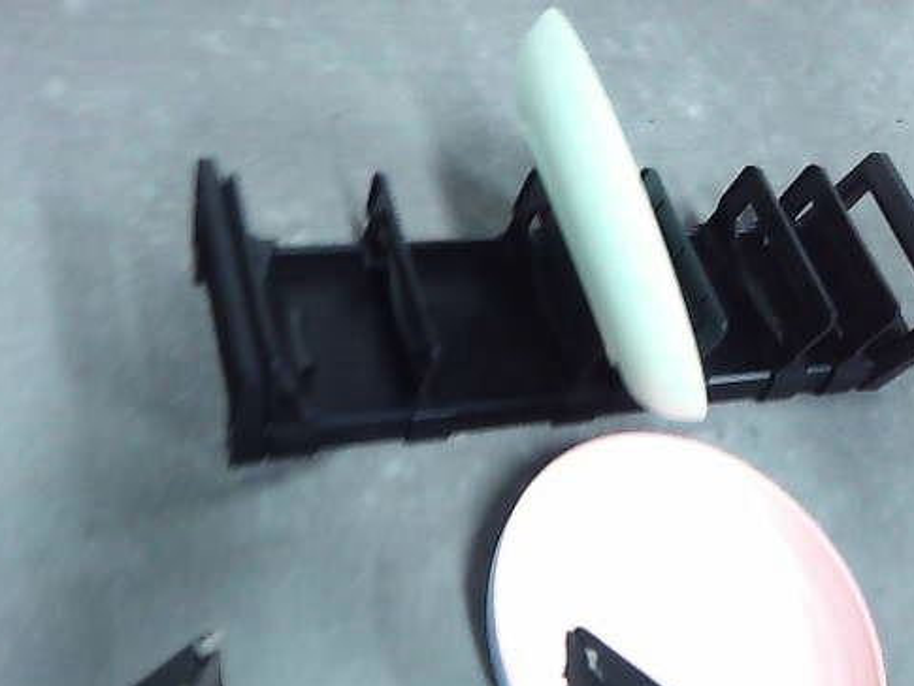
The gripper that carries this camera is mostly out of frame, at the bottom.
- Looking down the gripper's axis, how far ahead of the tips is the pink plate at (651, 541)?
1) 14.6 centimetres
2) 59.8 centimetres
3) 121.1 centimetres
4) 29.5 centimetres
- 4
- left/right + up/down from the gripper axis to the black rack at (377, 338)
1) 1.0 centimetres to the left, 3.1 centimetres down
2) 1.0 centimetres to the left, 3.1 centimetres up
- 1
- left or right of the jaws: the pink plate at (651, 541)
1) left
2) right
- 2
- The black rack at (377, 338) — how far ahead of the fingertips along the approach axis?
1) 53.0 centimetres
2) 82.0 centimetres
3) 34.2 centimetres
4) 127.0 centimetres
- 3
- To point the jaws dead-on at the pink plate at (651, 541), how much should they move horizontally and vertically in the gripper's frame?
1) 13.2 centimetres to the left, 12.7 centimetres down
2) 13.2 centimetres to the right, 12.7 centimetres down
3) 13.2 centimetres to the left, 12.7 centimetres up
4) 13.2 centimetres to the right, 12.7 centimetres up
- 2
